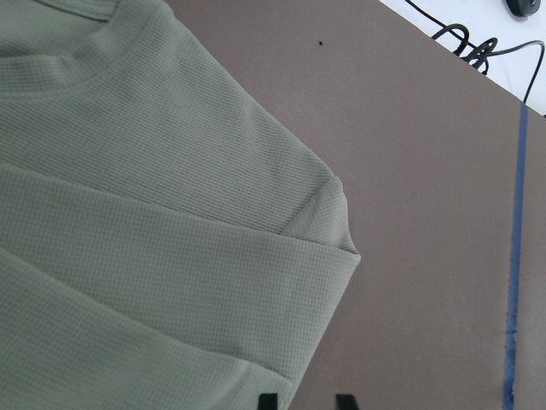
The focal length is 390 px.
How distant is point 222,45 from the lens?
259mm

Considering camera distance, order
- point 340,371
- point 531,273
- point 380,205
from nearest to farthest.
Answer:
point 340,371 < point 380,205 < point 531,273

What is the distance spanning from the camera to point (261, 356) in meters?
0.215

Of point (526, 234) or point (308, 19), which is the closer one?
point (308, 19)

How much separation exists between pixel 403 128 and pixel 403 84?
0.041 meters

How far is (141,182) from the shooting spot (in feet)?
0.698

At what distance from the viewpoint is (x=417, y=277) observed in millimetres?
275

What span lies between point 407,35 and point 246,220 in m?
0.232

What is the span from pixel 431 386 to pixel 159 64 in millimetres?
264

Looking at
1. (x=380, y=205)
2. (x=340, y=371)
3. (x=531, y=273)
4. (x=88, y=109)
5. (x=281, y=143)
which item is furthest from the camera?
(x=531, y=273)

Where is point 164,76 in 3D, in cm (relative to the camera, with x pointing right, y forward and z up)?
(-6.5, 23.5, 7.6)

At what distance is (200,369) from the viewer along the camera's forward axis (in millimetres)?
200

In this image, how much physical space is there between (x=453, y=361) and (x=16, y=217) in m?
0.275

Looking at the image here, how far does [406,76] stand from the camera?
0.327 m

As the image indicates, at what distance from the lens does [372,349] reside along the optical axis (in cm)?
24.5

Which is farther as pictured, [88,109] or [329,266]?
[329,266]

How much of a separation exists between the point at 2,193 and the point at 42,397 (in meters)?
0.093

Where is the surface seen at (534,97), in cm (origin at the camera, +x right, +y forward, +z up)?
(39.5, 59.6, 16.1)

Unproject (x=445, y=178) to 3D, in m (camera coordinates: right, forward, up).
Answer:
(0.136, 0.313, 0.020)

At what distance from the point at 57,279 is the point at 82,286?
0.037 ft

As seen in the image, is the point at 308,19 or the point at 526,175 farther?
the point at 526,175

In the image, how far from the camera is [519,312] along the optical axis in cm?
30.6

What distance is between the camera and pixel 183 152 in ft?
0.748
